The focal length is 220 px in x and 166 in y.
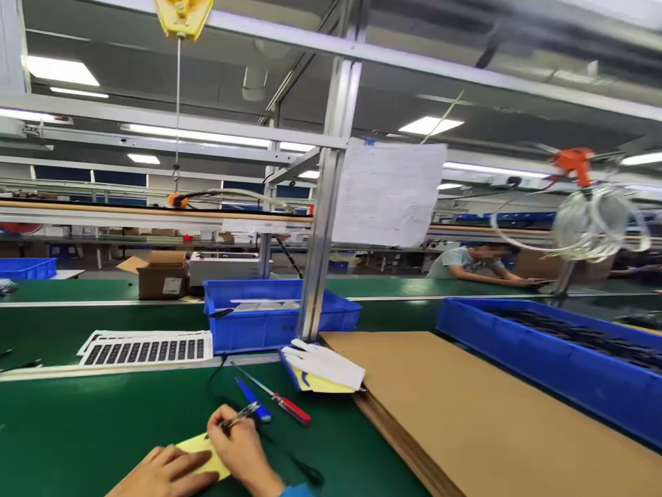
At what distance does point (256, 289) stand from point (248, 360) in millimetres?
398

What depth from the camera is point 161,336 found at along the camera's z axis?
1.691ft

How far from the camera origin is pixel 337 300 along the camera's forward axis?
854 millimetres

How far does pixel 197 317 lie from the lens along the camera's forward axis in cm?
94.1

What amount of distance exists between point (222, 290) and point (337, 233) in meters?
0.576

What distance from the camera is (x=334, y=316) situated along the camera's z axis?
0.743 m

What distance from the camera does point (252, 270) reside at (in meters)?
1.035

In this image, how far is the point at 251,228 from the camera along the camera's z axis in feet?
1.641

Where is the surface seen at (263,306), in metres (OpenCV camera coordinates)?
(-0.259, 0.318, 0.882)

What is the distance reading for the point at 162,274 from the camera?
81.9 cm

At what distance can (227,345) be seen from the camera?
22.36 inches

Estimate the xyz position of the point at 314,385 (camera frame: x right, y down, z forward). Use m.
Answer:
(-0.031, 0.375, 0.476)

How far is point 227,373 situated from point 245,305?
1.296 feet

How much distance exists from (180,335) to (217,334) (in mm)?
125

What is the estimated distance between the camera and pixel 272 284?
972 millimetres

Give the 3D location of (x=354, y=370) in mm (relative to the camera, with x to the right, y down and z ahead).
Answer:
(47, 355, 538)
